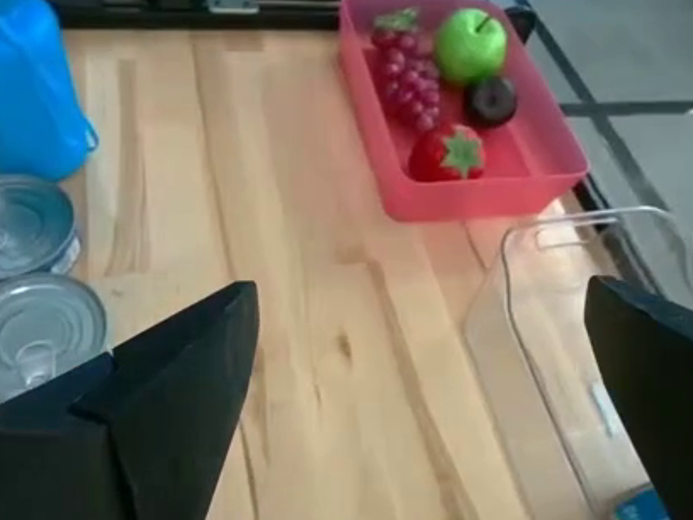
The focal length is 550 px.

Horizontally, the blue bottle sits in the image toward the left.
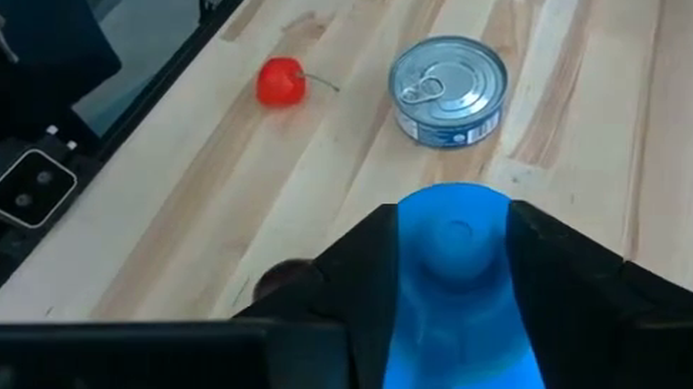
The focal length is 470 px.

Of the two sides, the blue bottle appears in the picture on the right.
